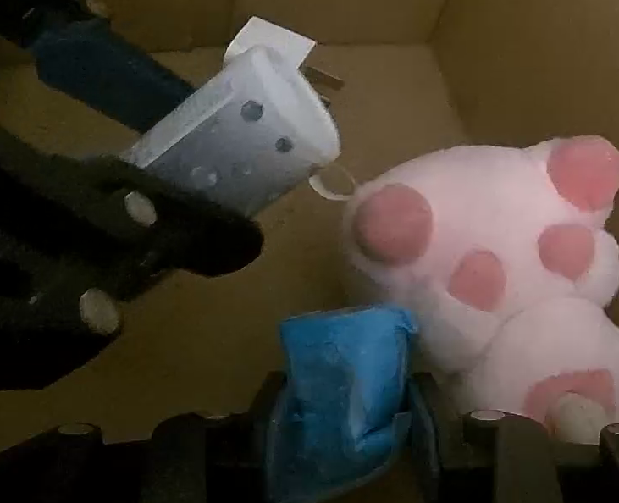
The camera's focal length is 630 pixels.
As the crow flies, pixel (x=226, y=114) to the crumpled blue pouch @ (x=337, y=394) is 62mm.
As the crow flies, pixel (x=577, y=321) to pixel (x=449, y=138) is 121mm.
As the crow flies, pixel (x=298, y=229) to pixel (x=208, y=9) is 97mm.
